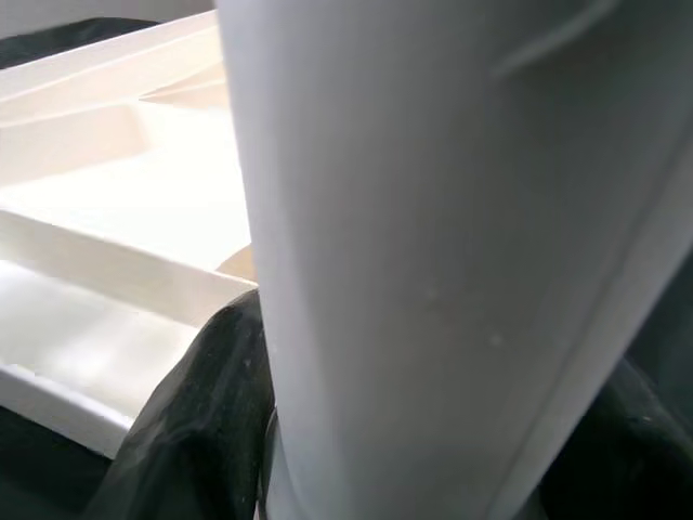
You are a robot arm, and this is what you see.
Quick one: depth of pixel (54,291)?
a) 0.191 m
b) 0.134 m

a

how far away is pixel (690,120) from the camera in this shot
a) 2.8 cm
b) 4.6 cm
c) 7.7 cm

b

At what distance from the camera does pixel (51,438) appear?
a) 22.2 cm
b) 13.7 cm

b

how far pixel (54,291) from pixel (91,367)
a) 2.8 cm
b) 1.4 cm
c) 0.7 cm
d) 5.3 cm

d

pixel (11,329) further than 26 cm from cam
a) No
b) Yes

a

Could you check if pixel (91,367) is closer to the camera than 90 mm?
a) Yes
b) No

b

